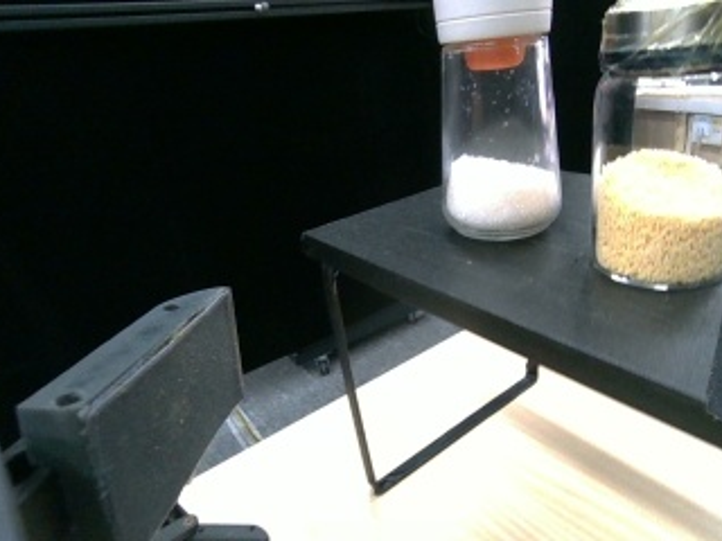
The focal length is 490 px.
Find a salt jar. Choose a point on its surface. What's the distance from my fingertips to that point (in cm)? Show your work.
Where the fingertips would meet: pixel (464, 308), depth: about 11.2 cm
Salt jar: pixel (502, 154), depth: about 24.5 cm
Forward = object depth - fingertip depth = 24.5 - 11.2 = 13.3 cm
Right of the fingertips: about 3.0 cm
Down from the fingertips: about -6.7 cm
Total distance = sqrt(forward^2 + right^2 + down^2) = sqrt(13.3^2 + 3.0^2 + (-6.7)^2) = 15.2 cm
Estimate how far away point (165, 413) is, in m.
0.071
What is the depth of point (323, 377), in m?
1.489
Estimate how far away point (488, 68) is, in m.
0.232
